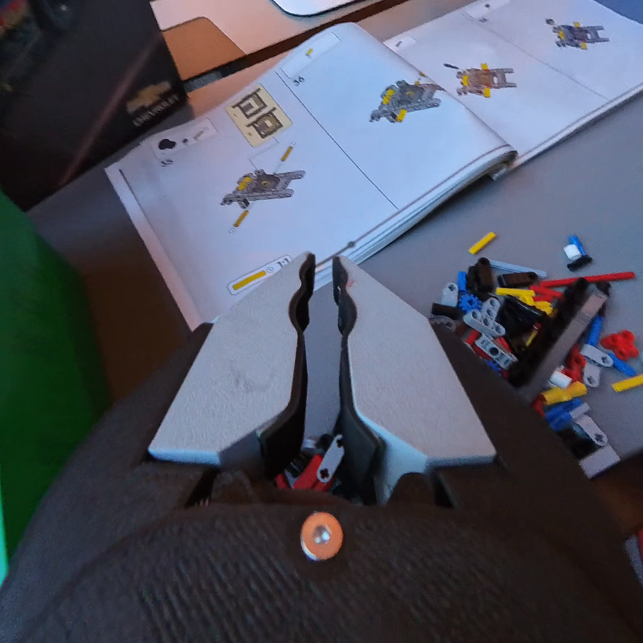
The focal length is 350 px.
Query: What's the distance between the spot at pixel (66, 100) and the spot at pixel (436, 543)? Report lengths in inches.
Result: 13.0 in.
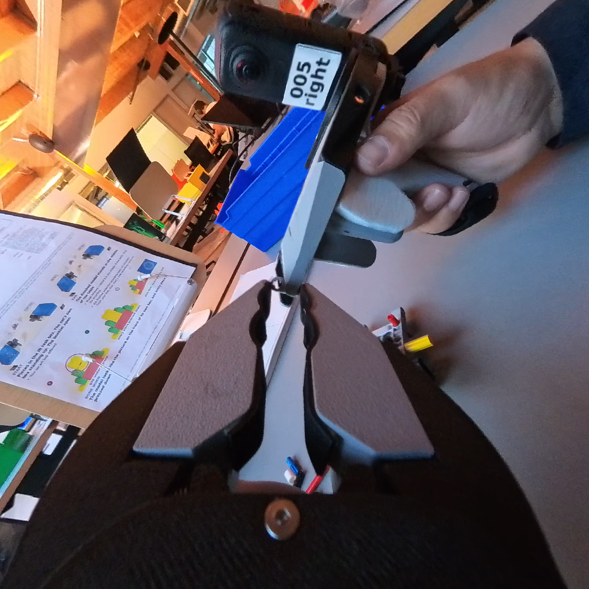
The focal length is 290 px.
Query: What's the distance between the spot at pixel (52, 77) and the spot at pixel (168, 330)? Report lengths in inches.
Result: 252.4 in.
